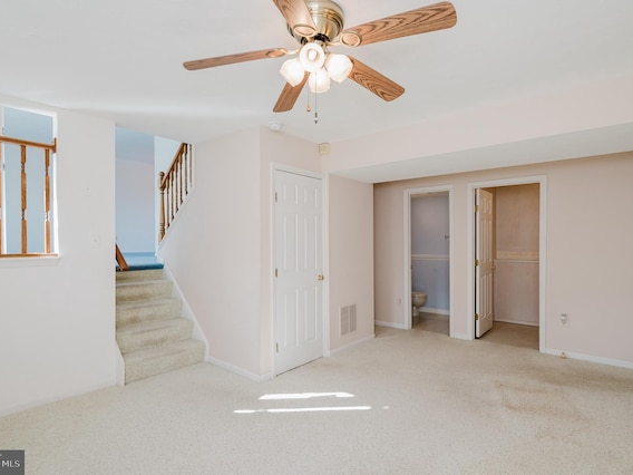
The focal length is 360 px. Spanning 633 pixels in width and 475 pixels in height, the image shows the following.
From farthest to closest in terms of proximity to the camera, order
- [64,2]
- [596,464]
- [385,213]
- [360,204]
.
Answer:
1. [385,213]
2. [360,204]
3. [596,464]
4. [64,2]

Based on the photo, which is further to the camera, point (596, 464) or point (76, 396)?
point (76, 396)

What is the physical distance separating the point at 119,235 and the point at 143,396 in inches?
172

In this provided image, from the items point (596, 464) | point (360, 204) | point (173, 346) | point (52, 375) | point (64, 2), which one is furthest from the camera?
point (360, 204)

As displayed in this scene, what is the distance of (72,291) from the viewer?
9.60ft

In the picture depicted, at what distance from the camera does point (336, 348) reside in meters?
4.16

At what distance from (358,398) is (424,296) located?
3.42 m

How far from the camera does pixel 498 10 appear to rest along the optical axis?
1.74 meters

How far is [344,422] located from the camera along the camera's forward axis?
258 centimetres

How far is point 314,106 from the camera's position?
9.37 ft

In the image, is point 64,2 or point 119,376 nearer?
point 64,2

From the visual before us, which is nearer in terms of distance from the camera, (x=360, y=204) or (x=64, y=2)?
(x=64, y=2)

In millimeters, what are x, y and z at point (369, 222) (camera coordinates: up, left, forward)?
(196, -684, 4780)

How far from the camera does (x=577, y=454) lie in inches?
87.5

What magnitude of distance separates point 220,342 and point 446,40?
3211 mm

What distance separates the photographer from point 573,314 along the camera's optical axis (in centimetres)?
401

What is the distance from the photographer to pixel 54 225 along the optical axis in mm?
2895

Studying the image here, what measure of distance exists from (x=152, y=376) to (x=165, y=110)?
2.39 meters

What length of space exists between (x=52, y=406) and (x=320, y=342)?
2444mm

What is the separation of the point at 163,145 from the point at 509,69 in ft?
16.5

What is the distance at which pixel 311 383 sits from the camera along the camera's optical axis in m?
3.29

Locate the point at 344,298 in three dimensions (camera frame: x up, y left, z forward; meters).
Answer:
(-0.72, -0.33, 4.33)

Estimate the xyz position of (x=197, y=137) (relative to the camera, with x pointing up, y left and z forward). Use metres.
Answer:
(1.03, 1.23, 3.73)
